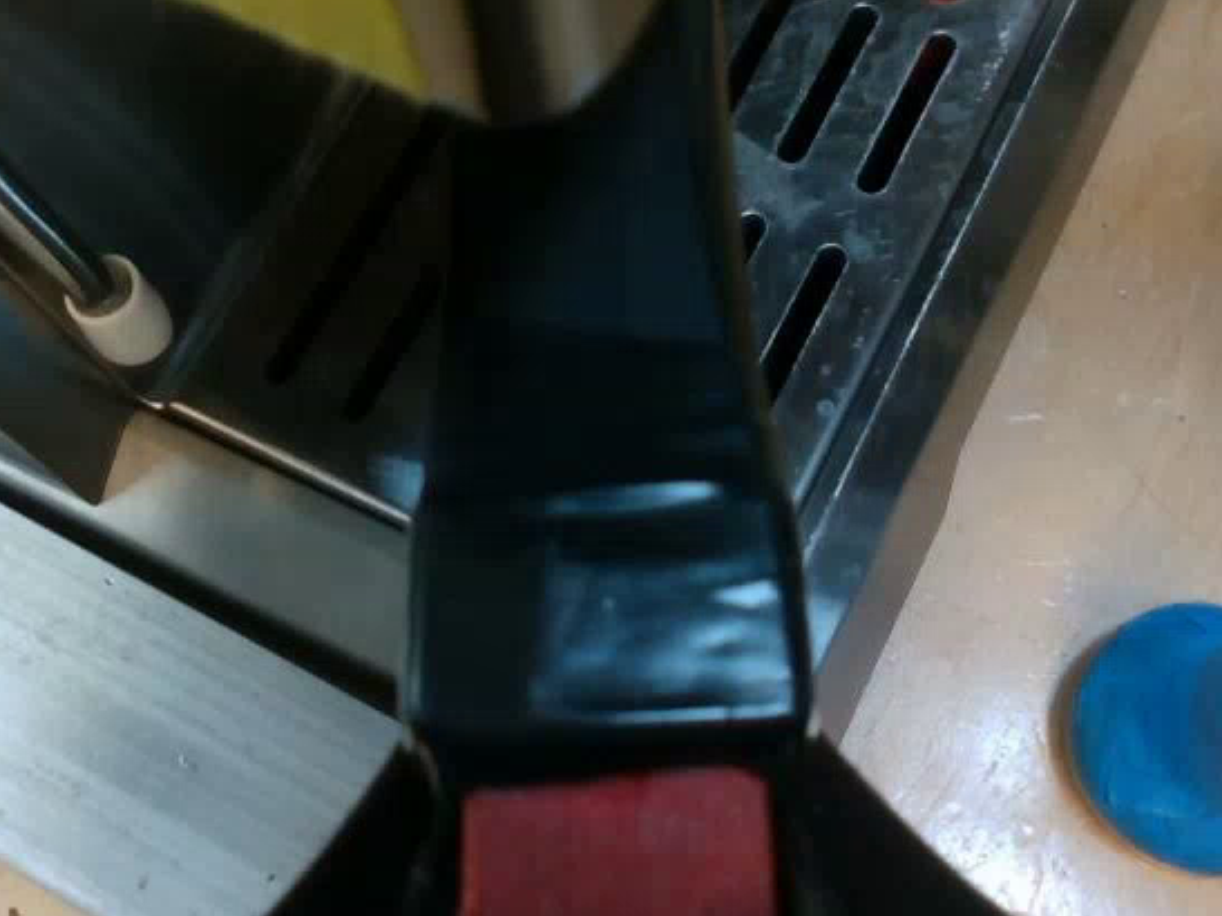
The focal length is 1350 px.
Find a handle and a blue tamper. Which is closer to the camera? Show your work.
Handle: at (599, 441), depth ≈ 9.1 cm
Blue tamper: at (1169, 738), depth ≈ 24.6 cm
Compare the depths: 9.1 < 24.6
Closer: handle
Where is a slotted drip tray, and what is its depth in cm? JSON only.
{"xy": [883, 126], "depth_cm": 25.0}
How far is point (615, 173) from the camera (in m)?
0.098
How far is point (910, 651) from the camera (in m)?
0.274
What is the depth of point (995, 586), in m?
0.277
